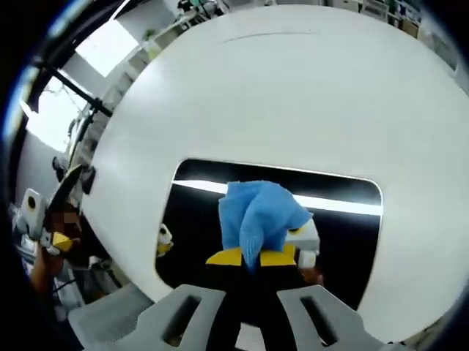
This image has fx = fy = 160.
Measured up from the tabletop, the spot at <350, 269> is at 0.0cm.
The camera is 13.9cm above the tabletop.
